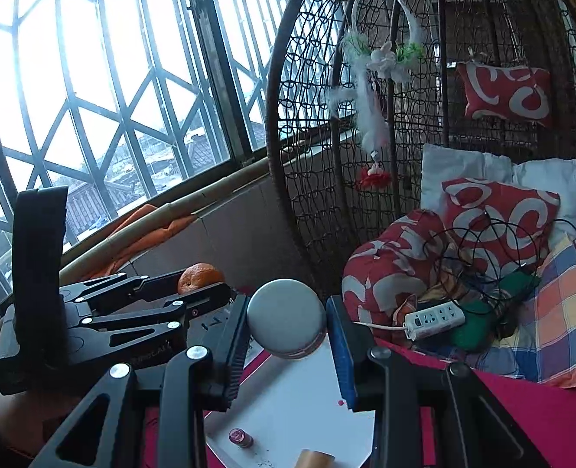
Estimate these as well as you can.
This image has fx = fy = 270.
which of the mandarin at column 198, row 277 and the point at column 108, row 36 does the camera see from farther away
the point at column 108, row 36
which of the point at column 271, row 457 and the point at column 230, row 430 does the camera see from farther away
the point at column 230, row 430
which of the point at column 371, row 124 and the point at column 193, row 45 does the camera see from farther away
the point at column 193, row 45
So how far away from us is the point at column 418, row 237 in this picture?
about 24.2 in
